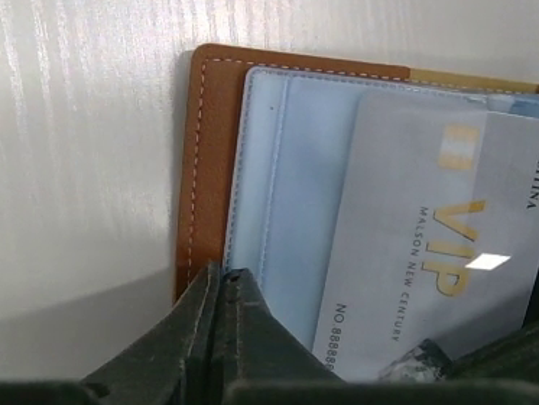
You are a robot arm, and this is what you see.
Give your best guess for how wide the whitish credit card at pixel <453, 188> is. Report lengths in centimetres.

5.3 cm

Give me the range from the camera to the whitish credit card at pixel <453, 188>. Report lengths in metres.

0.141 m

